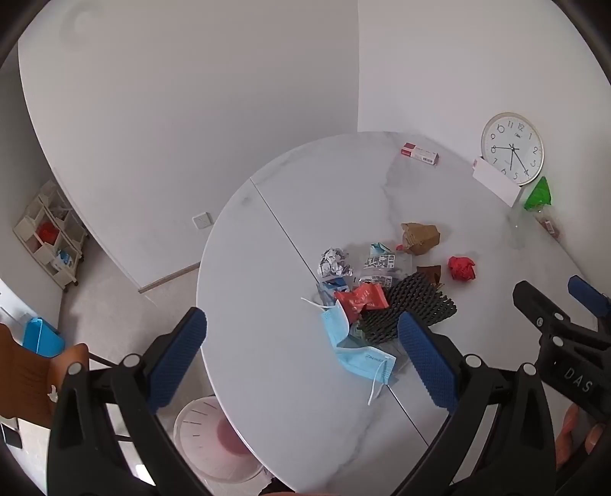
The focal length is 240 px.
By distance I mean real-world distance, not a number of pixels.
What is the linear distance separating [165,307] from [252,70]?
4.569 feet

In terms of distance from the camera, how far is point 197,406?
0.490 meters

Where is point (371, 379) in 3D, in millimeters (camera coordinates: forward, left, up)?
(314, -109, -203)

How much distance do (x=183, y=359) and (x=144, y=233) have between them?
130.7 cm

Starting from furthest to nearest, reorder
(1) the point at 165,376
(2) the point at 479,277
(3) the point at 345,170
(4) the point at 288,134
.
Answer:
(4) the point at 288,134, (3) the point at 345,170, (2) the point at 479,277, (1) the point at 165,376

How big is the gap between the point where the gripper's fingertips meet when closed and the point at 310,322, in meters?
0.274

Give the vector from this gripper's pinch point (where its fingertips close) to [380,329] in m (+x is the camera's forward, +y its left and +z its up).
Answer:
(0.166, -0.108, -0.075)

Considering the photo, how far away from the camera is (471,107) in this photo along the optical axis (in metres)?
0.607

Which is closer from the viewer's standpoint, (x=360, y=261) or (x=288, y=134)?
(x=360, y=261)

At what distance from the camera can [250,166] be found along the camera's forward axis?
46.06 inches

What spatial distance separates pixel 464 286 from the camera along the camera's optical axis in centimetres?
40.4

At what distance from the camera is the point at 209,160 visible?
103.6 centimetres

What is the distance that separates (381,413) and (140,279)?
1551 millimetres

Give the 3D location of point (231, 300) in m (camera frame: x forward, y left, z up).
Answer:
(0.426, 0.133, -0.098)

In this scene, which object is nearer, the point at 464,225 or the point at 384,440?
the point at 384,440

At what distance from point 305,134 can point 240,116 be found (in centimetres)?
38.5

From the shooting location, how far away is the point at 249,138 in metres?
1.058

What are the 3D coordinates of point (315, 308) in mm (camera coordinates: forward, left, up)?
(406, -25, -106)

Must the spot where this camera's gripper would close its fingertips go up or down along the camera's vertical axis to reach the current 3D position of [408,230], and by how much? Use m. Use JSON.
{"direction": "up", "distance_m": 0.071}

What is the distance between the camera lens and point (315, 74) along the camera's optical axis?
37.72 inches

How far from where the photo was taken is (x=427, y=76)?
0.706m

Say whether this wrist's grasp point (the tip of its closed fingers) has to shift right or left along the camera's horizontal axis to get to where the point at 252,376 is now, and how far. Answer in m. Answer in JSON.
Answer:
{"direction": "left", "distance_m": 0.077}

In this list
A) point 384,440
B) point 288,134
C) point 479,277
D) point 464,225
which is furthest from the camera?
point 288,134

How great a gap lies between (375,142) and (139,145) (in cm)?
101.6

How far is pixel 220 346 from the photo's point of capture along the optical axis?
0.363 meters

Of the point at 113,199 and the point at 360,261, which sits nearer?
the point at 360,261

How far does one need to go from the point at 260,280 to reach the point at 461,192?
0.656 metres
